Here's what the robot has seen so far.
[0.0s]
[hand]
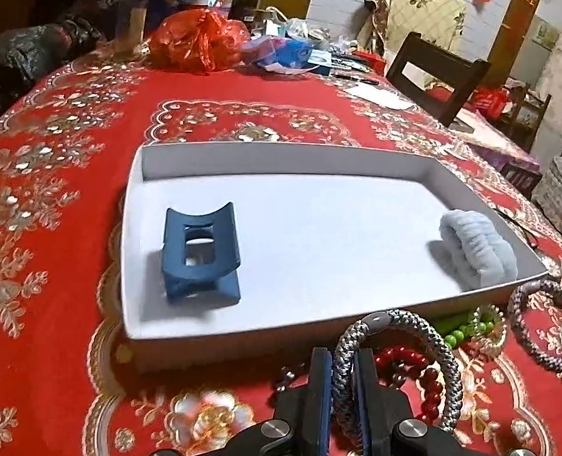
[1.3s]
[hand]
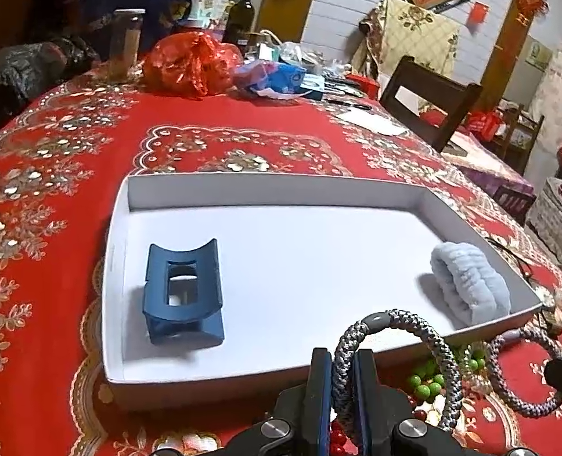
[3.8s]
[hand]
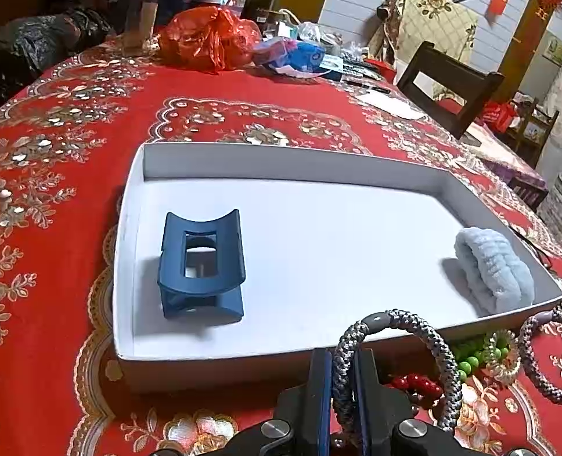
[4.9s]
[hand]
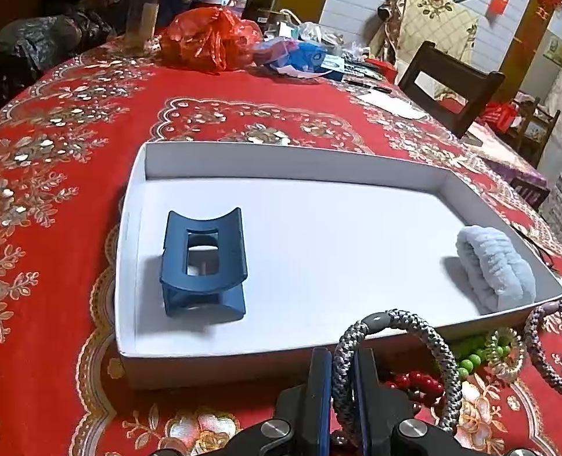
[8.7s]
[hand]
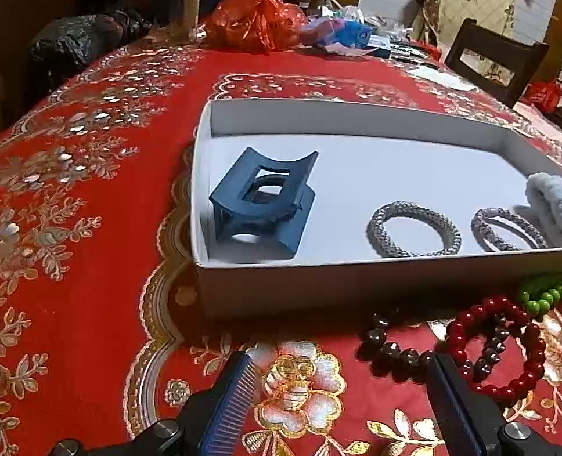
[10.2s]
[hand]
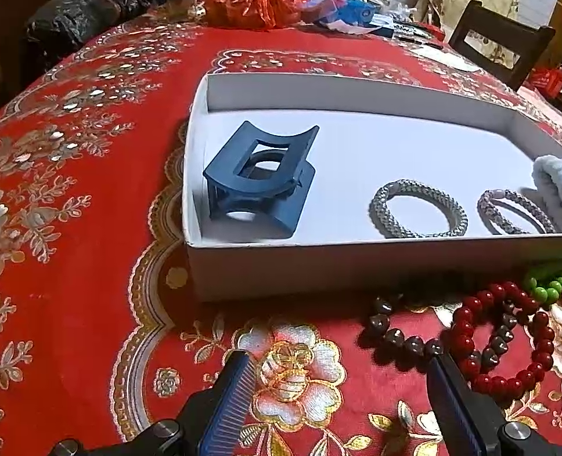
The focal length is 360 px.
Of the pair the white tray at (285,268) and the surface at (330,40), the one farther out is the surface at (330,40).
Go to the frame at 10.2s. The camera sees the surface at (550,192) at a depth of 22.6 cm.
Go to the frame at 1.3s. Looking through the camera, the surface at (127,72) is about 74.2 cm away.
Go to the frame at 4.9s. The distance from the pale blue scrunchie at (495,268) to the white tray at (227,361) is 22.1 cm.
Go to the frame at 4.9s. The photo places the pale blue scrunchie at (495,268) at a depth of 24.9 cm.
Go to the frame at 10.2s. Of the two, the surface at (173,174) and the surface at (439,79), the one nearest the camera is the surface at (173,174).
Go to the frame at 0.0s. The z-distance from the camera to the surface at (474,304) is 23.2 cm.
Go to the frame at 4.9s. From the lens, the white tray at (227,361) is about 15.0 cm away.
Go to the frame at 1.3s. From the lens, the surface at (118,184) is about 35.8 cm away.
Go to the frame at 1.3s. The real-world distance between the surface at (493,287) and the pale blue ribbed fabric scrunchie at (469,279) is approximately 2.2 cm.
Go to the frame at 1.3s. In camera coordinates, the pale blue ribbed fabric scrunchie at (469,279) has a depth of 26.5 cm.
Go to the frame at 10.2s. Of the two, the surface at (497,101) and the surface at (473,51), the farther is the surface at (473,51).
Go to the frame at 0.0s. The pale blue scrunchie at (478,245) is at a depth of 27.2 cm.
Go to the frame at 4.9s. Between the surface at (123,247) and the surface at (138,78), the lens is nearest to the surface at (123,247).
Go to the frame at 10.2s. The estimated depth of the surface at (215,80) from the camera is 28.7 cm.
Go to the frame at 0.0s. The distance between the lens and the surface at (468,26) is 255.2 cm.
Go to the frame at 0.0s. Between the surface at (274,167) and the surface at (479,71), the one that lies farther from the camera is the surface at (479,71).
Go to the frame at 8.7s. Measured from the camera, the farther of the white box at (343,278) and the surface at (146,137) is the surface at (146,137).
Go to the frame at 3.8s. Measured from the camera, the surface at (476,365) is 20.0 cm away.
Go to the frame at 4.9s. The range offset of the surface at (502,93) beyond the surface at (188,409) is 269.3 cm.
